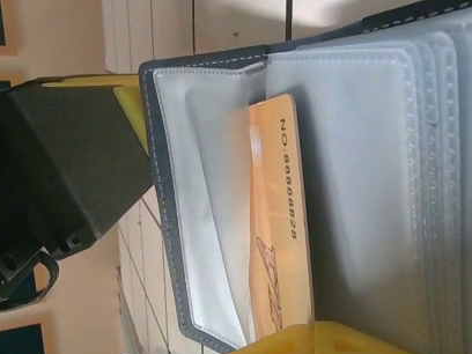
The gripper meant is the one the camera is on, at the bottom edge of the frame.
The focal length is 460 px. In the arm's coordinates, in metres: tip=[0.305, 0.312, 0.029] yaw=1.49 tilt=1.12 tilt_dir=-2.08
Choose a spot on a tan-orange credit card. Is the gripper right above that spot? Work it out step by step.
Tan-orange credit card: pixel (280, 211)
Spot straight below the gripper: (385, 331)
Error right in the picture ≈ -0.014 m
Error up in the picture ≈ 0.027 m
Picture right, in the arm's axes = (cos(yaw), sin(yaw)) = (cos(1.49), sin(1.49)) = (0.081, 0.997)
Picture up, in the arm's axes = (-sin(yaw), cos(yaw)) = (-0.997, 0.081)
Move = error right * picture right + error up * picture up = -0.014 * (0.081, 0.997) + 0.027 * (-0.997, 0.081) = (-0.028, -0.012) m
Target = tip + move = (0.305, 0.312) + (-0.028, -0.012) = (0.277, 0.300) m
Length of the move = sqrt((-0.028)^2 + (-0.012)^2) = 0.030 m
Lined up (within 0.02 m)? 0.030 >= 0.02, so no
